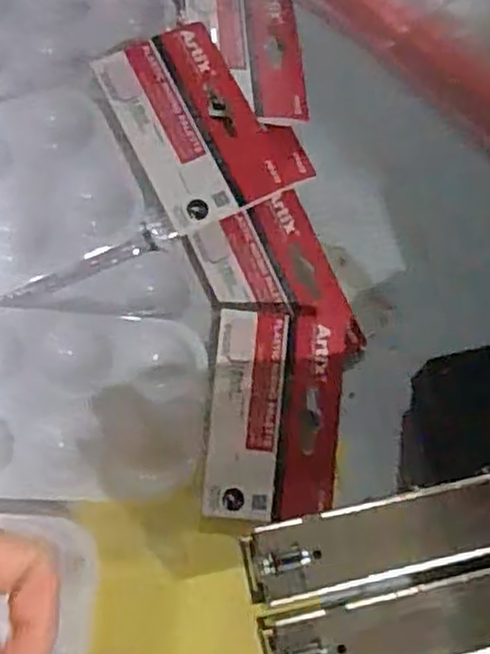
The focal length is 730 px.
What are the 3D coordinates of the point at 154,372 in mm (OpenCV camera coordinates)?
(-44, 21, 362)

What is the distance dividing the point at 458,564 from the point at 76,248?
21.4 centimetres

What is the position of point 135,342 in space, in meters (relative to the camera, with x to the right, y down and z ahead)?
(-0.054, 0.006, 0.361)

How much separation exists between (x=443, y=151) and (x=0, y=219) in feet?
0.877

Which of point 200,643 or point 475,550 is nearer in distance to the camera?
point 475,550

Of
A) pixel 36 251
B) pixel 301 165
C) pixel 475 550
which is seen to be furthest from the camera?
pixel 301 165

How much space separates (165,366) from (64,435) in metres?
0.057

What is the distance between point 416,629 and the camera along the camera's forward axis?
0.254 meters

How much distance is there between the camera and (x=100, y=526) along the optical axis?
35.8cm

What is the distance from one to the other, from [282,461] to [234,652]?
0.088m

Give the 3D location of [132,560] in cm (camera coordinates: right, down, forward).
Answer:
(-5.3, 10.9, 35.9)

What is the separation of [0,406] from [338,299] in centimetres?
17.8

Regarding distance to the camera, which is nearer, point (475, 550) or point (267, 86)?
point (475, 550)

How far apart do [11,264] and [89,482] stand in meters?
0.109

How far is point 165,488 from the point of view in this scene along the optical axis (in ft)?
1.190

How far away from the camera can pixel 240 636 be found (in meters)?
0.355

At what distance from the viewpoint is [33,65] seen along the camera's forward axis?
0.364 m

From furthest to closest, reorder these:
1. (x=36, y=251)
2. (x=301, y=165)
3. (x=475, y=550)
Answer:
1. (x=301, y=165)
2. (x=36, y=251)
3. (x=475, y=550)

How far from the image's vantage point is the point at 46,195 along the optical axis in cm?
34.3

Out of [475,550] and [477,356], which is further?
[477,356]

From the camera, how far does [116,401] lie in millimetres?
356

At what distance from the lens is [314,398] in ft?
1.208

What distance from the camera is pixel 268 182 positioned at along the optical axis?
362 millimetres
